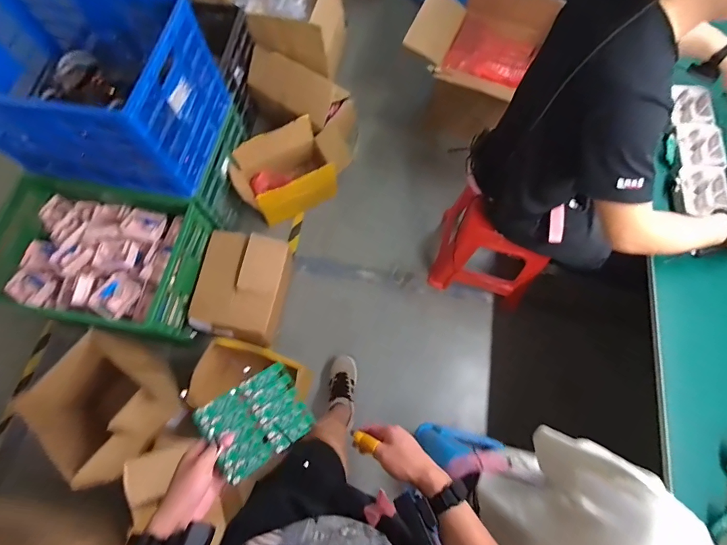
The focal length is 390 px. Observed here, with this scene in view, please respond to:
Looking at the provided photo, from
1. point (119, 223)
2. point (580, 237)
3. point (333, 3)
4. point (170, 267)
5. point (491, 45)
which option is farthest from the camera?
point (333, 3)

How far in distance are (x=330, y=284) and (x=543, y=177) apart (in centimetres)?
101.2

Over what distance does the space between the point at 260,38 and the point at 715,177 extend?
1649mm

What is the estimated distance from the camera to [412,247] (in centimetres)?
163.8

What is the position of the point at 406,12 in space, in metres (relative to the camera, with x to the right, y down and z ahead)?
(0.238, -1.461, 2.163)

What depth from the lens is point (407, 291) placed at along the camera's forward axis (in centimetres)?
161.5

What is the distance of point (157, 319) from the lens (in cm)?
124.6

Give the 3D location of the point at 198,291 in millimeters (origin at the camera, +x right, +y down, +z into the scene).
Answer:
(-590, 67, 1381)

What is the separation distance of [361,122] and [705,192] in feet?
4.591

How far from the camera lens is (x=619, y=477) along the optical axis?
0.510 m

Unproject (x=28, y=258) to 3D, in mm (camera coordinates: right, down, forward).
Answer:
(-1153, -48, 1328)

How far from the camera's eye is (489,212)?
3.640ft

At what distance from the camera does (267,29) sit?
160.4 centimetres

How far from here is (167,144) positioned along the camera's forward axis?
114.0 centimetres

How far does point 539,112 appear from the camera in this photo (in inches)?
30.69

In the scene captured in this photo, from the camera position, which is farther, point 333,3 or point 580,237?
point 333,3

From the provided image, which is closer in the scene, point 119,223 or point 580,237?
point 580,237

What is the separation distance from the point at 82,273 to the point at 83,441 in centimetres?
58.5

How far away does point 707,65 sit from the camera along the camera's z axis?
938 mm

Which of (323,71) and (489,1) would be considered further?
(323,71)

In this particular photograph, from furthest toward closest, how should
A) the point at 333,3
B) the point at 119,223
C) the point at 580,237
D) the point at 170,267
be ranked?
the point at 333,3 > the point at 119,223 > the point at 170,267 > the point at 580,237

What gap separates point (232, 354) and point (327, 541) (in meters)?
0.897

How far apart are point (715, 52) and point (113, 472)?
1885mm
